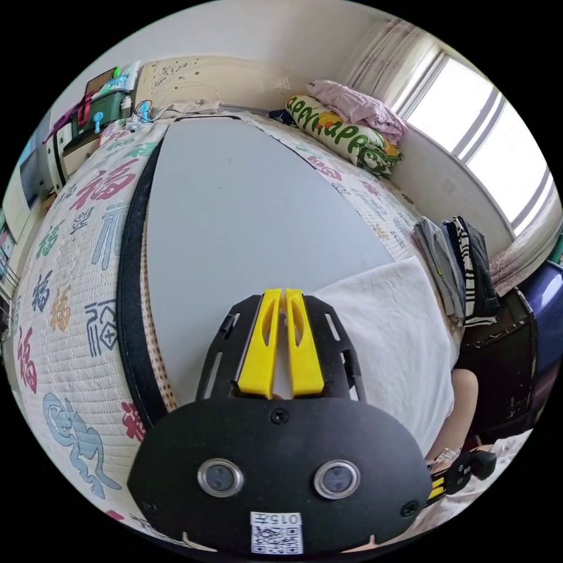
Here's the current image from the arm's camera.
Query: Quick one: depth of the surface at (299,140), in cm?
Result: Looks like 97.7 cm.
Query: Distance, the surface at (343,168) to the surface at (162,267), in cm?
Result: Roughly 116.2 cm.
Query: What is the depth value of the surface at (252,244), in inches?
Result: Roughly 11.4 in.
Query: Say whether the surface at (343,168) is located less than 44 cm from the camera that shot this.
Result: No.
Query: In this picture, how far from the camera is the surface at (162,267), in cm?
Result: It's about 21.9 cm away.
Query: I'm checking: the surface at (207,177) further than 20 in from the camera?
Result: No.
